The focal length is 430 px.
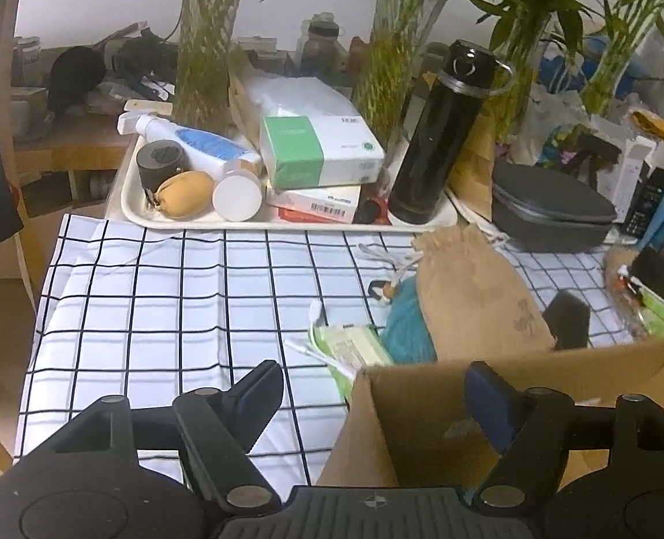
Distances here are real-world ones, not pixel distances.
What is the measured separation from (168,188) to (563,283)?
20.43 inches

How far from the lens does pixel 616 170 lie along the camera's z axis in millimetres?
622

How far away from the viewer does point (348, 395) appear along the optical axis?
34.5cm

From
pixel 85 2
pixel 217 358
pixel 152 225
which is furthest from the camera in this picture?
pixel 85 2

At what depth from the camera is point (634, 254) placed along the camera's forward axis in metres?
0.601

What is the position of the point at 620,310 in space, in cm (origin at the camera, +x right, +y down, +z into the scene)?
(39.9, 5.7, 49.8)

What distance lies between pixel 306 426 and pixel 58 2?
1.115m

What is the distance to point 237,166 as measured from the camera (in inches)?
18.19

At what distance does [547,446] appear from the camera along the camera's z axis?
0.071 meters

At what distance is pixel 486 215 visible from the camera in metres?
0.590

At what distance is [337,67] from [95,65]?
51.6cm

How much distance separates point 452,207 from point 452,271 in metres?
0.271

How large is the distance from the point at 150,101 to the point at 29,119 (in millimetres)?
313

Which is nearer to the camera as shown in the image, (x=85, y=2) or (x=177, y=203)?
(x=177, y=203)

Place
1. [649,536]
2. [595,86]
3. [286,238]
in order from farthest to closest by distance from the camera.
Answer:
[595,86] → [286,238] → [649,536]

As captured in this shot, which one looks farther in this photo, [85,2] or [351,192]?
[85,2]

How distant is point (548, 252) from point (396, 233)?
0.246 meters

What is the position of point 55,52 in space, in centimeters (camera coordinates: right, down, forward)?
(-66.7, -50.2, 75.8)

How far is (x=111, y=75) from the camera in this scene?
0.686 meters

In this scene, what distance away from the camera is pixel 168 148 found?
0.478 m

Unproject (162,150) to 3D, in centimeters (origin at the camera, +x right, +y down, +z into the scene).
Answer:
(-20.5, -14.2, 47.5)

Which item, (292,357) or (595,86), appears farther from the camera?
(595,86)

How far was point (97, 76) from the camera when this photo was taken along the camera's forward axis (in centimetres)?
68.4
